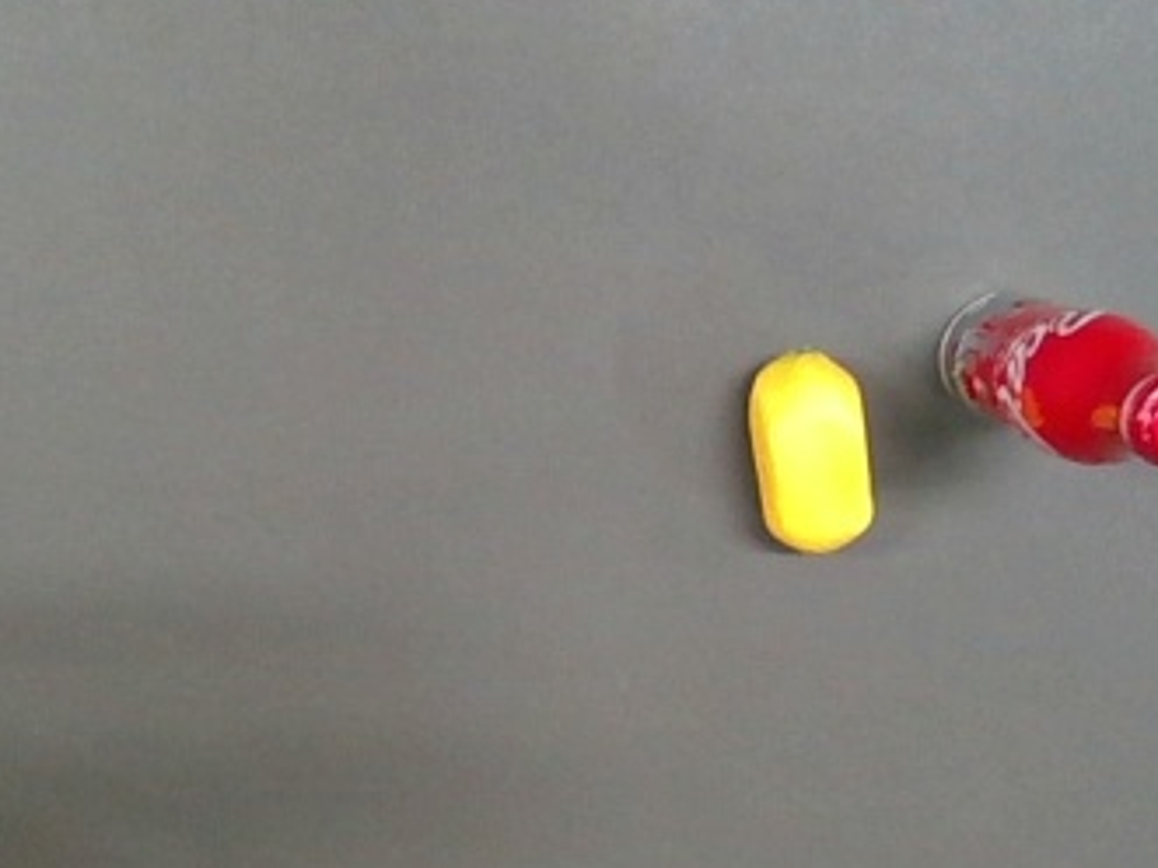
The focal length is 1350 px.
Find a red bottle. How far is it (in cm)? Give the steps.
Location: (1082, 383)
Opposite edges: (1058, 453), (1126, 318)
Span in pixels = sqrt((1126 - 1058)^2 + (453 - 318)^2) = 151 px
True span: about 4.9 cm
Depth = focal length * true span / span in pixels = 1350 * 4.9 / 151 = 43.8 cm
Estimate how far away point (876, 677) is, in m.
0.60
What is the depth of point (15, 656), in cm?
60.2
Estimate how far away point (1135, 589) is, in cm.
58.5
